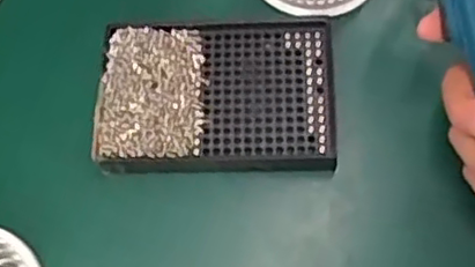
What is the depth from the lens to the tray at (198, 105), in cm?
44.6
